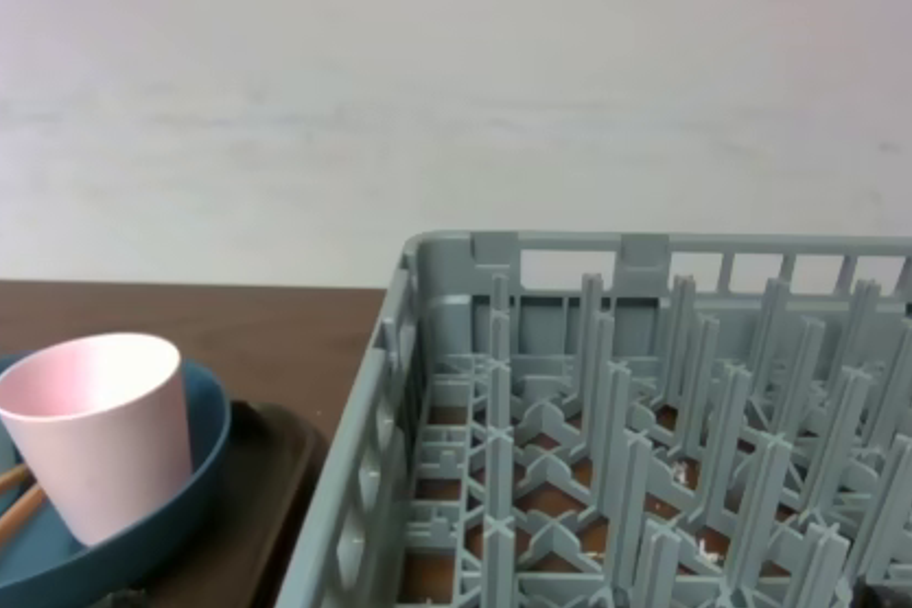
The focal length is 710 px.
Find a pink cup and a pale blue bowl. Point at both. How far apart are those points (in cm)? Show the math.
Pink cup: pixel (95, 473), depth ≈ 29.6 cm
Pale blue bowl: pixel (47, 576), depth ≈ 26.2 cm
Difference across the image ≈ 3.4 cm
Depth difference = 29.6 - 26.2 = 3.4 cm
Straight-line distance = sqrt(difference across the image^2 + depth difference^2) = sqrt(3.4^2 + 3.4^2) = 4.8 cm
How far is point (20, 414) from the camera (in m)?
0.301
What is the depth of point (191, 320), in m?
0.557
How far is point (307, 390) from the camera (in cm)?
47.0
